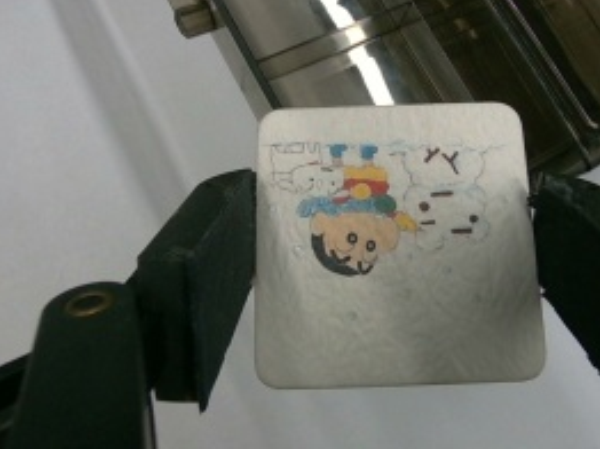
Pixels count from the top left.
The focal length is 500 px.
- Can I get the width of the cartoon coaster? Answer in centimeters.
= 5.0
